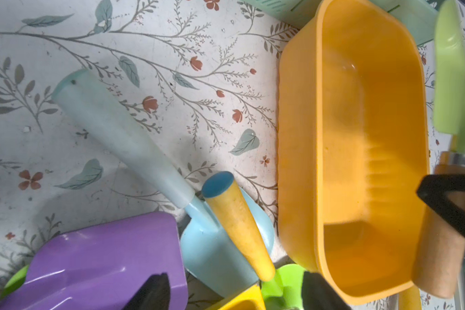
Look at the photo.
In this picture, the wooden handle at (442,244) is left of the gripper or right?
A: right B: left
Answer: A: right
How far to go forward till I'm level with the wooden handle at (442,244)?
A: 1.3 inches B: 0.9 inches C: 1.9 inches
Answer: C: 1.9 inches
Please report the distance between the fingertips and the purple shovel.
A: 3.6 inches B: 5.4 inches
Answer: A: 3.6 inches
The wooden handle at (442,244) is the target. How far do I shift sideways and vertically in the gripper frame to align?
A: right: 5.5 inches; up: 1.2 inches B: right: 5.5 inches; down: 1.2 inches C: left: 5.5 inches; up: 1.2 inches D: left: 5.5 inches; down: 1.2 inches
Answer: B: right: 5.5 inches; down: 1.2 inches
